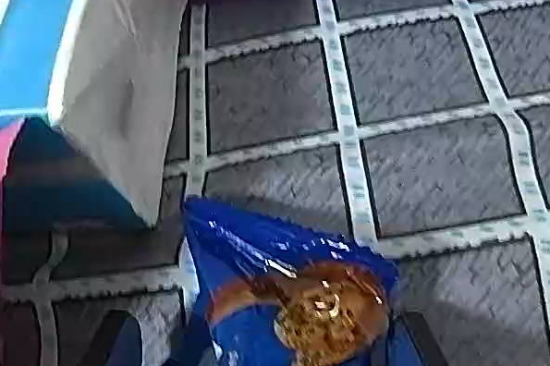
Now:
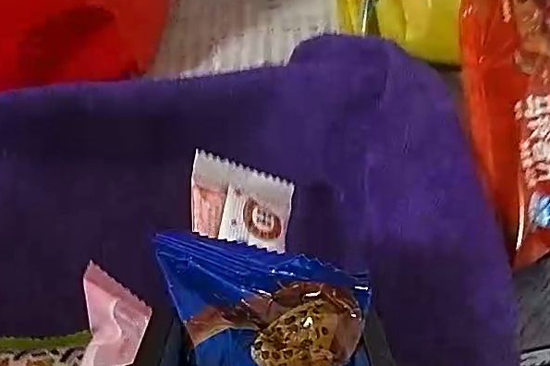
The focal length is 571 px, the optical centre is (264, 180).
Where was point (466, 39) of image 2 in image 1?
out of view
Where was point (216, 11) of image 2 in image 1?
out of view
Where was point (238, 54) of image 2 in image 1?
out of view
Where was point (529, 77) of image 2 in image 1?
out of view
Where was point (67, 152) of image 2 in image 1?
out of view
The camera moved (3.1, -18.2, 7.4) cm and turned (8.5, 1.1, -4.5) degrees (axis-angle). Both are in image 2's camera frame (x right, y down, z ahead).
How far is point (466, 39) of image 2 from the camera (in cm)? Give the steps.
Match in image 1: out of view, so can't triangulate
Depth ~ 20.7 cm
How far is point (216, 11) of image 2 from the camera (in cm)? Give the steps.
Match in image 1: out of view, so can't triangulate
Depth ~ 31.6 cm
